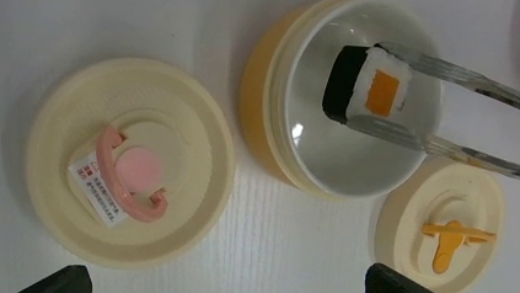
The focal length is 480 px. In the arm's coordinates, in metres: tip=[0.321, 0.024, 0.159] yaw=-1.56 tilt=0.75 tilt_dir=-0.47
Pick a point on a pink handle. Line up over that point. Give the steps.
Pink handle: pixel (111, 139)
Going straight down, the gripper lands at: (142, 210)
Error right in the image ~ -0.012 m
Error up in the image ~ 0.036 m
Image right, in the arm's axes = (cos(yaw), sin(yaw)) = (cos(-1.56), sin(-1.56)) = (0.011, -1.000)
Image up, in the arm's axes = (-sin(yaw), cos(yaw)) = (1.000, 0.011)
Move = error right * image right + error up * image up = -0.012 * (0.011, -1.000) + 0.036 * (1.000, 0.011) = (0.036, 0.012) m
New position = tip + move = (0.321, 0.024) + (0.036, 0.012) = (0.357, 0.036) m
Length of the move = sqrt(0.036**2 + 0.012**2) = 0.038 m
Lined up already (within 0.02 m)? 0.038 >= 0.02, so no
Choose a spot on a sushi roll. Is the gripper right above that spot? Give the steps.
Sushi roll: pixel (368, 79)
Going straight down, the gripper lands at: (142, 210)
Error right in the image ~ 0.119 m
Error up in the image ~ 0.066 m
Image right, in the arm's axes = (cos(yaw), sin(yaw)) = (cos(-1.56), sin(-1.56)) = (0.011, -1.000)
Image up, in the arm's axes = (-sin(yaw), cos(yaw)) = (1.000, 0.011)
Move = error right * image right + error up * image up = 0.119 * (0.011, -1.000) + 0.066 * (1.000, 0.011) = (0.067, -0.118) m
New position = tip + move = (0.321, 0.024) + (0.067, -0.118) = (0.388, -0.094) m
Length of the move = sqrt(0.067**2 + (-0.118)**2) = 0.136 m
Lined up (within 0.02 m)? 0.136 >= 0.02, so no
